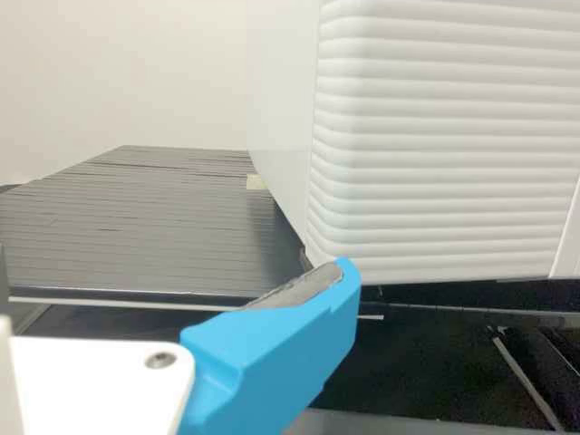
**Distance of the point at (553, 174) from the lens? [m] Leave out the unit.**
0.17

